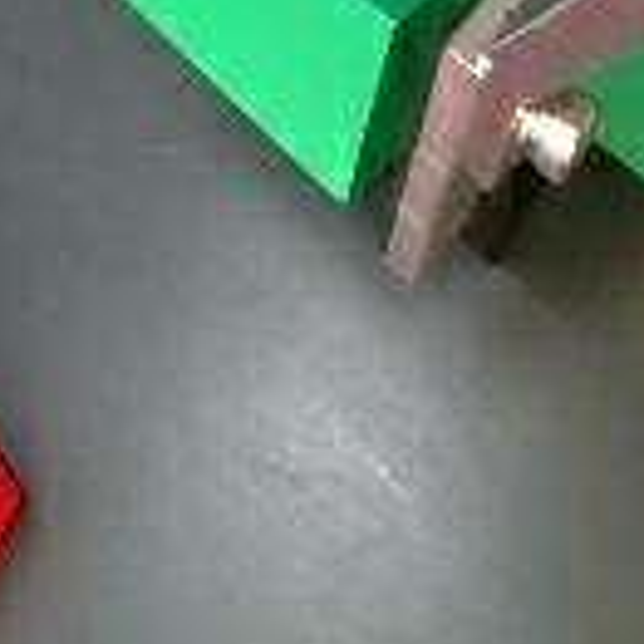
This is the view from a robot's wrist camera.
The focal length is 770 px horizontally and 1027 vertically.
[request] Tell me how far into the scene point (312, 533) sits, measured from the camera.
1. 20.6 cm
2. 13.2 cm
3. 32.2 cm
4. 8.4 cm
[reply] 1
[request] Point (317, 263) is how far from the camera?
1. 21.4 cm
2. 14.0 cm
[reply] 1
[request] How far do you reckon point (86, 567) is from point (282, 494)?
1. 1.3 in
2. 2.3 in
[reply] 2
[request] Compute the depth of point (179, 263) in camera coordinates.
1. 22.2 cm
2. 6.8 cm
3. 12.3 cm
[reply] 1
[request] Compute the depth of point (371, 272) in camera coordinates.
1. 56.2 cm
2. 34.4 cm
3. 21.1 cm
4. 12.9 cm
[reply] 3
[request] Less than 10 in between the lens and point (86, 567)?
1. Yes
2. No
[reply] 1
